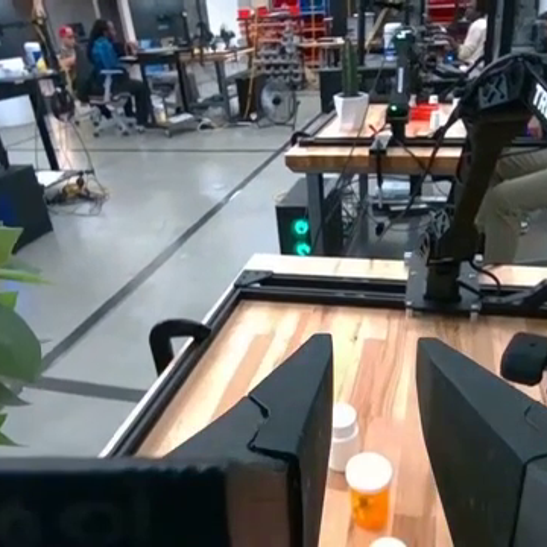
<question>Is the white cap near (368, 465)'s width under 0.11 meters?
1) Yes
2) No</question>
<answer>1) Yes</answer>
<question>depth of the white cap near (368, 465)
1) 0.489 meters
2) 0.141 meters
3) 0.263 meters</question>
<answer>1) 0.489 meters</answer>
